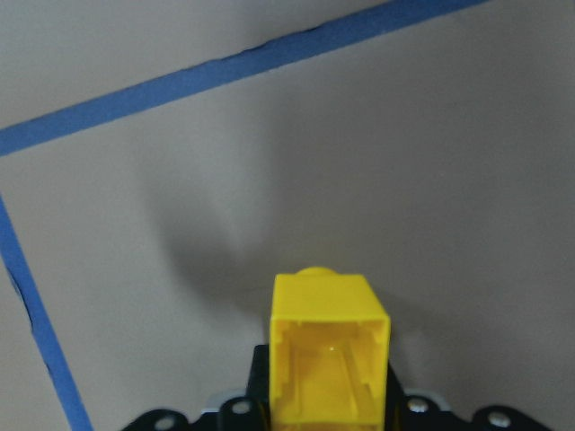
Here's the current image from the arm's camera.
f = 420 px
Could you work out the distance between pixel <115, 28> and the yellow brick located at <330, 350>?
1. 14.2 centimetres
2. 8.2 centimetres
1.

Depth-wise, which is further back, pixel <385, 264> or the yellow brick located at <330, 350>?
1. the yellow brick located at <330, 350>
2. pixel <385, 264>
2.

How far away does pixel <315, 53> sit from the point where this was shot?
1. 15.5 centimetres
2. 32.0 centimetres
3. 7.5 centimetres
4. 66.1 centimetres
1.

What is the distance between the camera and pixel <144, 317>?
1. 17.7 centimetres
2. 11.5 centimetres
1.

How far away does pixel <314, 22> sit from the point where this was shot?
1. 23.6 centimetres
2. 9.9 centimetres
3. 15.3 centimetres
3.

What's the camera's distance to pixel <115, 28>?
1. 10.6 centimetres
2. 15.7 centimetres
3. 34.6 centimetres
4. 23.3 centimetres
2.

